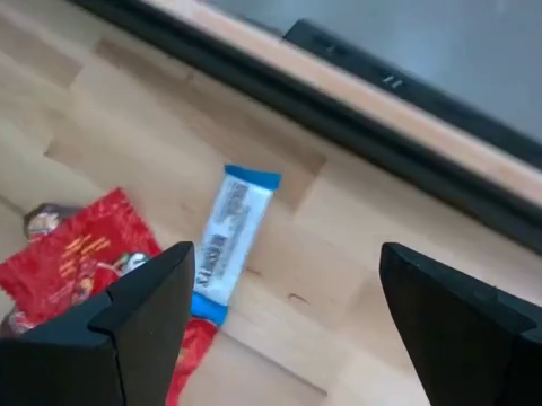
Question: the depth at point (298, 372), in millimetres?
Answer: Estimated at 211 millimetres.

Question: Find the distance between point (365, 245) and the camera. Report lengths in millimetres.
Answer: Point (365, 245) sits about 215 millimetres away.

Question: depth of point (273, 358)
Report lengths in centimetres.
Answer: Roughly 21.3 centimetres from the viewpoint.

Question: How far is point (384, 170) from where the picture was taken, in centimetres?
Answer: 21.8 centimetres.

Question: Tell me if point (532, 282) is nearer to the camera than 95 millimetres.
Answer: no

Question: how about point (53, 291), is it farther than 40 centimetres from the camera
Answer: no

